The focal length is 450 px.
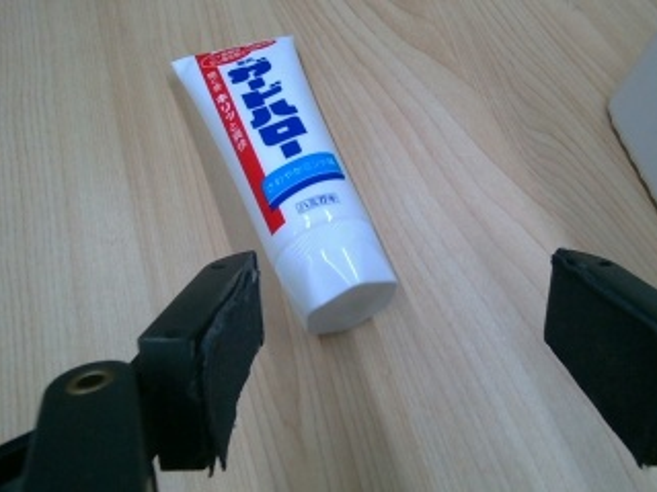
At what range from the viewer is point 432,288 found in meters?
0.180

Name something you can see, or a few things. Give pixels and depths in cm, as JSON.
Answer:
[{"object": "tube", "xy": [286, 175], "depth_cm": 16.1}]

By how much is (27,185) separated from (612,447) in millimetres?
255

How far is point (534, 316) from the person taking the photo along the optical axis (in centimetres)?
17.5

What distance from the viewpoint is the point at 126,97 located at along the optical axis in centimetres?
22.2

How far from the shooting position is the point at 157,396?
68 millimetres

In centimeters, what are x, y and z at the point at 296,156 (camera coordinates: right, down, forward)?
(-1.1, -3.3, 16.5)

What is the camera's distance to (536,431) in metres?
0.156

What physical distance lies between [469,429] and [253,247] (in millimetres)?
109

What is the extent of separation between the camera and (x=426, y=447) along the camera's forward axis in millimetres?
154

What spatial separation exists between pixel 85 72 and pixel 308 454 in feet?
0.679

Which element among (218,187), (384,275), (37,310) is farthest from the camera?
(218,187)

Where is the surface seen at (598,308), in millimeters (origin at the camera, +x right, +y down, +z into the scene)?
(49, 11, 77)

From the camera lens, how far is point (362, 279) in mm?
146

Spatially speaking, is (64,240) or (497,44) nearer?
(64,240)

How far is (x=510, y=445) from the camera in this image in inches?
6.06
